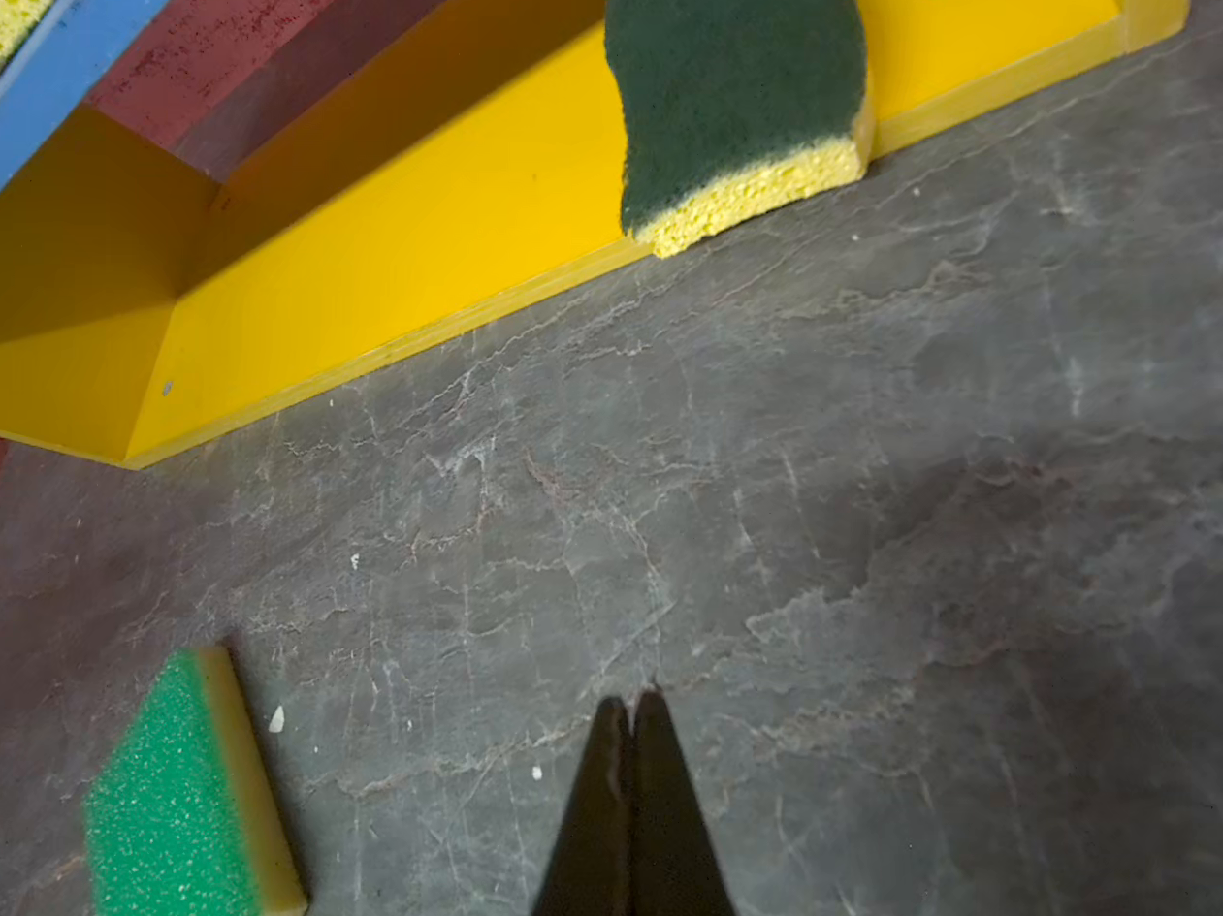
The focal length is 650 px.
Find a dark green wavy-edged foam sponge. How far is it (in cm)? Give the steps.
Pixel: (733, 15)
Endpoints: (621, 93), (853, 0)
Span in the image = sqrt((853 - 621)**2 + (93 - 0)**2) = 250 px
Actual span ~ 6.6 cm
Depth = focal length * actual span / span in the image = 650 * 6.6 / 250 = 17.2 cm
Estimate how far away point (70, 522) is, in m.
0.43
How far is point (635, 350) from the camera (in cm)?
20.7
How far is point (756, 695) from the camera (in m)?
0.15
